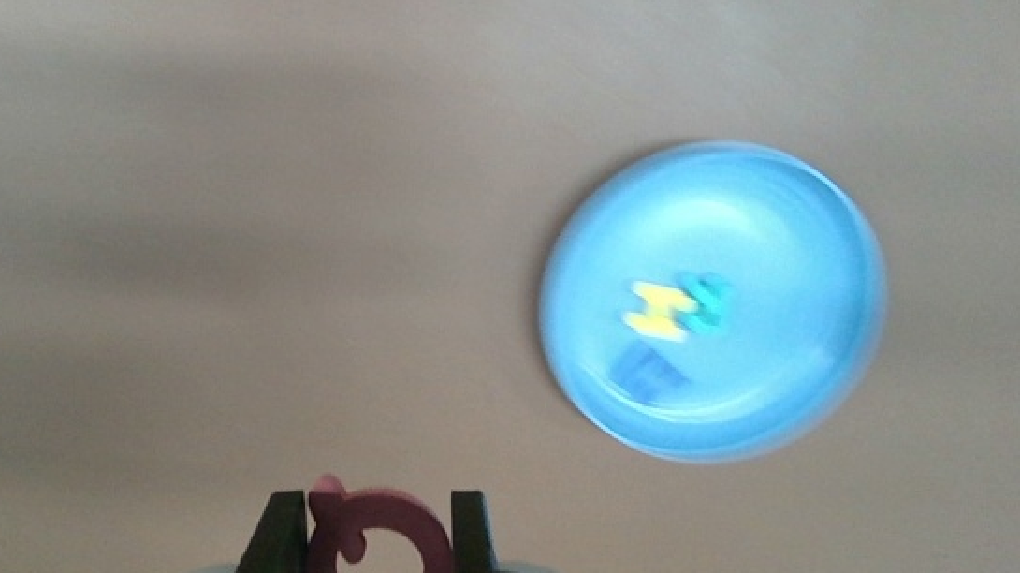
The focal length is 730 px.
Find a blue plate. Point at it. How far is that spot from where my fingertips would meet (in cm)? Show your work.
Where the fingertips would meet: pixel (377, 525), depth ≈ 16.4 cm
Blue plate: pixel (714, 287), depth ≈ 44.6 cm
Ahead = object depth - fingertip depth = 44.6 - 16.4 = 28.2 cm
Right of the fingertips ≈ 18.9 cm
Down from the fingertips ≈ -4.4 cm
Distance = sqrt(ahead^2 + right^2 + down^2) = sqrt(28.2^2 + 18.9^2 + (-4.4)^2) = 34.2 cm
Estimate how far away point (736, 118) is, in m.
0.426
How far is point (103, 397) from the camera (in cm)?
47.6
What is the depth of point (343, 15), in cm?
41.1
